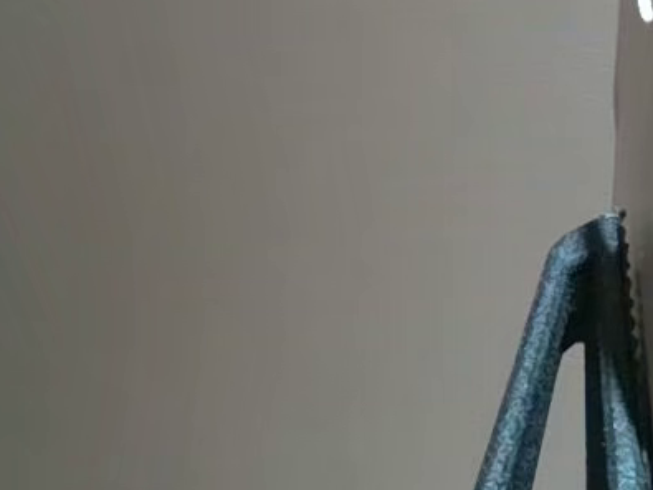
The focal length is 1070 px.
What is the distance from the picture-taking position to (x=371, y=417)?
41.0cm

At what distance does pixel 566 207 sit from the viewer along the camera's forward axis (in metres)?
0.30

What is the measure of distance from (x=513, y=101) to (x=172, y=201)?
0.656 feet

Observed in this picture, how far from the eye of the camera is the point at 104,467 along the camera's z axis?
0.62 metres

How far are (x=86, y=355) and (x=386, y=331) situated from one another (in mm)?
245

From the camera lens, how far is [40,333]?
0.62m

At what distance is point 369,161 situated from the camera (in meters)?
0.36

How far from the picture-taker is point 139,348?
0.53 metres

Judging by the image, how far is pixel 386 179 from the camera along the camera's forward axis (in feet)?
1.18

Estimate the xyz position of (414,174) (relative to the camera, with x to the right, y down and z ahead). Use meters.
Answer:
(0.029, -0.023, 0.348)

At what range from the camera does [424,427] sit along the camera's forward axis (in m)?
0.39

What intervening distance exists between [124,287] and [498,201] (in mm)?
250

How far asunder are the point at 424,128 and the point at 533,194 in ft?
0.15

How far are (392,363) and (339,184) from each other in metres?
0.07

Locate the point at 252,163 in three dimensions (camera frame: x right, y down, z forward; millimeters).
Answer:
(-26, -30, 414)

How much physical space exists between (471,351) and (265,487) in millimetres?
174

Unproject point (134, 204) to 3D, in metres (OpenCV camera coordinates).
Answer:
(-0.081, -0.017, 0.492)

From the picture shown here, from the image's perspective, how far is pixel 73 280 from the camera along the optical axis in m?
0.56
